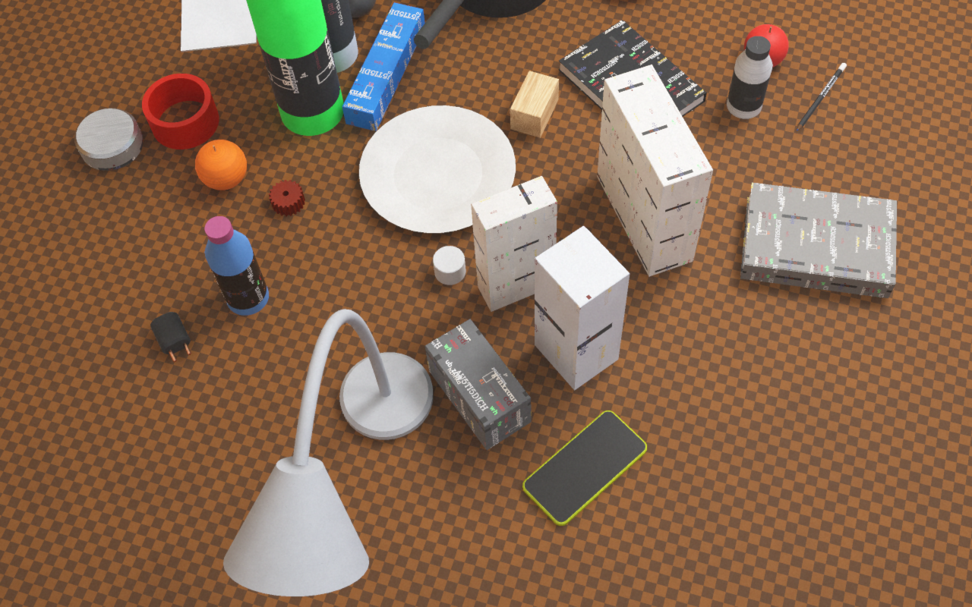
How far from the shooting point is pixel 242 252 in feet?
4.51

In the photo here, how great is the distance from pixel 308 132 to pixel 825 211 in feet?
2.25

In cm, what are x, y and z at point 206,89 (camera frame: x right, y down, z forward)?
(-37.5, -28.8, 159.0)

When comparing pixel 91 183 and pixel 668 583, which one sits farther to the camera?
pixel 91 183

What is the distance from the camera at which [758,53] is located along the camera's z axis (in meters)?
1.49

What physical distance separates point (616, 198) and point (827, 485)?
0.44 metres

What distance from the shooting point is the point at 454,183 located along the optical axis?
5.092ft

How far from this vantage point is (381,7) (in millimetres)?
1716

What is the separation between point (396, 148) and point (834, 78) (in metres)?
0.60

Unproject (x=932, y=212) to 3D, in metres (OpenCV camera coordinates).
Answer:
(0.570, -0.117, 1.508)

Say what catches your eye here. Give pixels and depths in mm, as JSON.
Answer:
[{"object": "bottle", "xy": [750, 79], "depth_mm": 1523}, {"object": "gear", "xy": [287, 198], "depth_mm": 1530}]

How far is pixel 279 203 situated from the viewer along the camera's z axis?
1.53 metres

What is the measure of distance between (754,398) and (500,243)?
1.161 feet

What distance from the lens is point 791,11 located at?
1684mm

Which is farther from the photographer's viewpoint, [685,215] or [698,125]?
[698,125]

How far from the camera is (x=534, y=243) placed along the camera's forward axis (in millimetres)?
1368

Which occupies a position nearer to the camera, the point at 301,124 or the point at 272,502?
the point at 272,502

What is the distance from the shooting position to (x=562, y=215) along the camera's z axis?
152.6 cm
